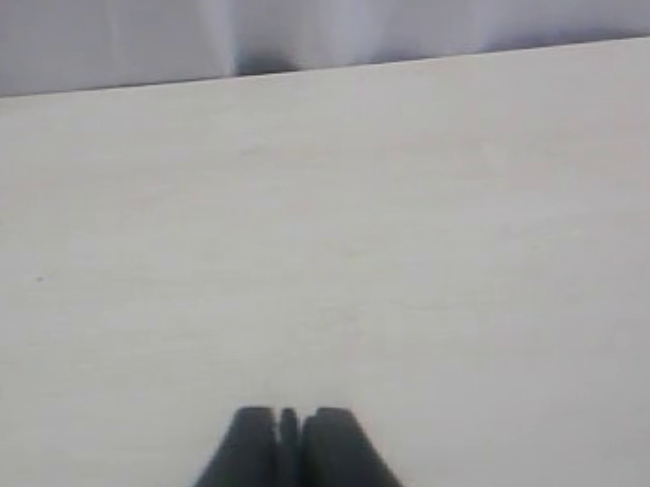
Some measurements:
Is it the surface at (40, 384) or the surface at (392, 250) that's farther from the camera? That's the surface at (392, 250).
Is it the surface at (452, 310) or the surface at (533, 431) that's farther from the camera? That's the surface at (452, 310).
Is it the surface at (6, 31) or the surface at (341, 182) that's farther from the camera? That's the surface at (6, 31).
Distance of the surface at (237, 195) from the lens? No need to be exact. Depth: 53 centimeters.
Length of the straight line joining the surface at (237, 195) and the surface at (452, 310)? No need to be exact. Straight line: 16 centimeters.
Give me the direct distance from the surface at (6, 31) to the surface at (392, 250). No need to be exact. It's about 34 centimeters.
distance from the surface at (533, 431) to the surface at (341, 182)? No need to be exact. Just about 22 centimeters.
